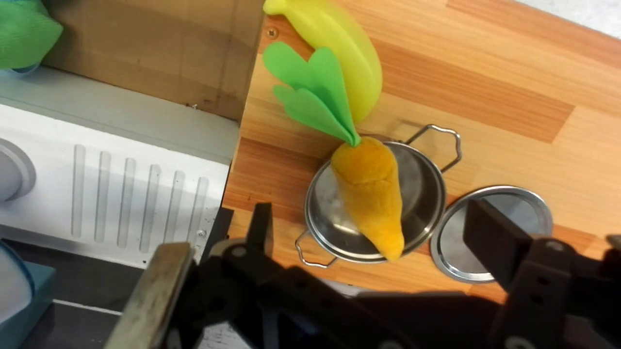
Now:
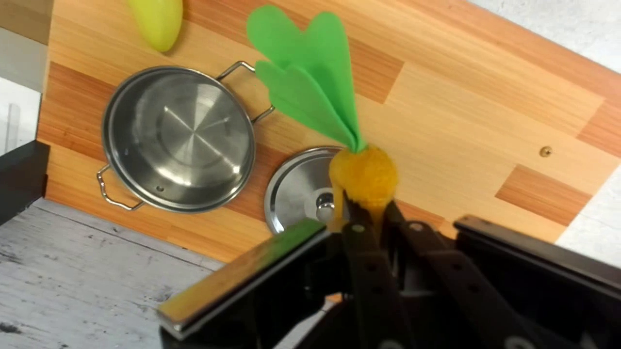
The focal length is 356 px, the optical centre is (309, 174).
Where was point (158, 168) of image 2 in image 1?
[337, 221]
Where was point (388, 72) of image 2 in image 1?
[557, 115]
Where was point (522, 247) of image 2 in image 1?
on the gripper
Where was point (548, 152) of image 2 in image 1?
out of view
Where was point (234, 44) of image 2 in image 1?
[415, 106]
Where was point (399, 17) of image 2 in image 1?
[575, 67]
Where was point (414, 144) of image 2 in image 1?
[575, 175]
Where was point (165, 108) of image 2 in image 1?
hidden
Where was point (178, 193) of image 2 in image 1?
[361, 244]
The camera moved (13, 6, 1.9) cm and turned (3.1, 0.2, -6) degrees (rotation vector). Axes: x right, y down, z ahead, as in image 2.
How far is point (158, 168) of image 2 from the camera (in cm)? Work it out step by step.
Same point in image 1: (337, 221)
Lens distortion: small
Without the rotation = (337, 221) rotated by (-3.1, -0.2, 6) degrees = (330, 243)
Parallax in x = 330 - 158 = 172 px
Pixels from centre = 330 - 309 = 21 px
Depth = (focal length × move right - pixels from centre × move ahead) / parallax = (356 × 13 - 21 × 1.9) / 172 = (4628 - 39.9) / 172 = 4588.1 / 172 = 26.7 cm
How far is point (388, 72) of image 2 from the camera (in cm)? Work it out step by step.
Same point in image 1: (557, 115)
Lens distortion: small
Without the rotation = (557, 115) rotated by (-3.1, -0.2, 6) degrees = (558, 161)
Parallax in x = 558 - 388 = 170 px
Pixels from centre = 558 - 309 = 249 px
Depth = (focal length × move right - pixels from centre × move ahead) / parallax = (356 × 13 - 249 × 1.9) / 170 = (4628 - 473.1) / 170 = 4154.9 / 170 = 24.4 cm
